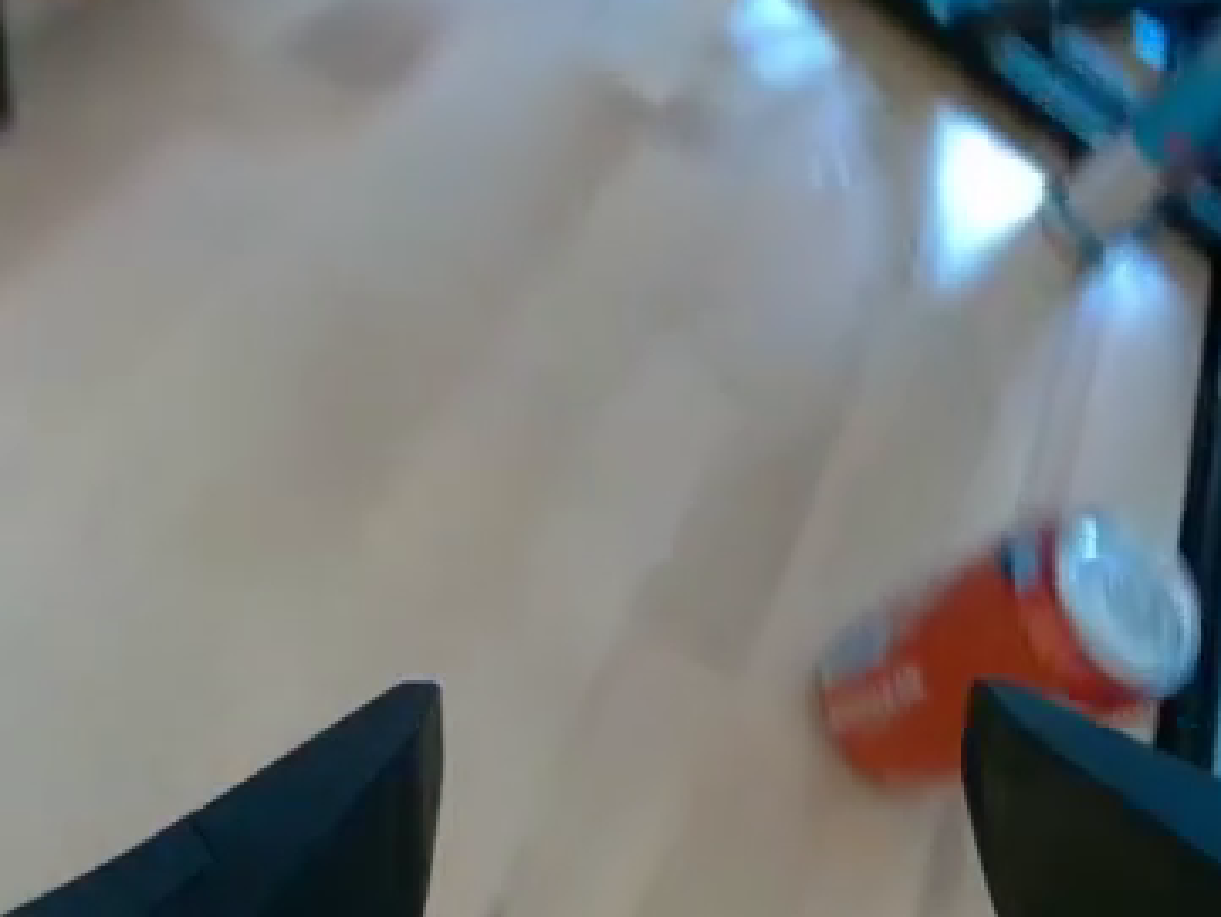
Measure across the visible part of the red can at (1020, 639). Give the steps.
Actual size ≈ 12.5 cm
Opposite edges: (823, 712), (1185, 579)
Size in pixels = √((1185 - 823)² + (712 - 579)²) = 386 px
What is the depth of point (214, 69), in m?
0.423
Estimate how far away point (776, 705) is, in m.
0.404
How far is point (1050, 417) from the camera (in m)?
0.542
